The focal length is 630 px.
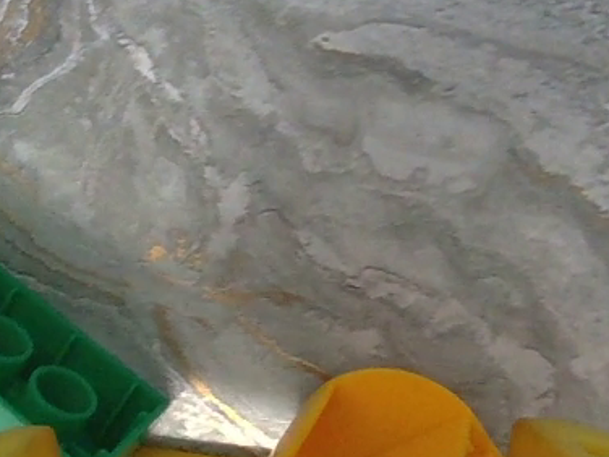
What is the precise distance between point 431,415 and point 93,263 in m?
0.071

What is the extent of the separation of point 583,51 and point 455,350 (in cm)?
5.6

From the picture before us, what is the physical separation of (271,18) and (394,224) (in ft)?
0.143

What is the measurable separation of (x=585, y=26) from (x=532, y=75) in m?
0.011

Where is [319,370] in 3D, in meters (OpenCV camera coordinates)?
(0.003, 0.027, 0.121)

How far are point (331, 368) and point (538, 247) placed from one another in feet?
0.143

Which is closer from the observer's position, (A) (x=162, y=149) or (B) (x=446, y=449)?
(B) (x=446, y=449)

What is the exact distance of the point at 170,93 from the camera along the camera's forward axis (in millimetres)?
120

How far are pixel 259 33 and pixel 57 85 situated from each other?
43 millimetres

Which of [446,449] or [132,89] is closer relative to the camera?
[446,449]

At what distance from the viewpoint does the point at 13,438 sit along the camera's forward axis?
0.083m

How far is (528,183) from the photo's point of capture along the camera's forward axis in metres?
0.110

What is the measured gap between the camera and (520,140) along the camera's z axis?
0.110m

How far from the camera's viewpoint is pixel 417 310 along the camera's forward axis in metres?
0.117

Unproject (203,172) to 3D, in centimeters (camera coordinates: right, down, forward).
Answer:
(-1.9, -1.1, 12.1)

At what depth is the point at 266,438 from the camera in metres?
0.125

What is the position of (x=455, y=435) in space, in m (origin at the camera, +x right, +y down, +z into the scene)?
(0.024, 0.033, 0.104)

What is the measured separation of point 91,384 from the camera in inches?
4.71

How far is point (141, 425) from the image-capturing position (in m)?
0.117

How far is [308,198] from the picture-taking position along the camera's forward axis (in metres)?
0.118
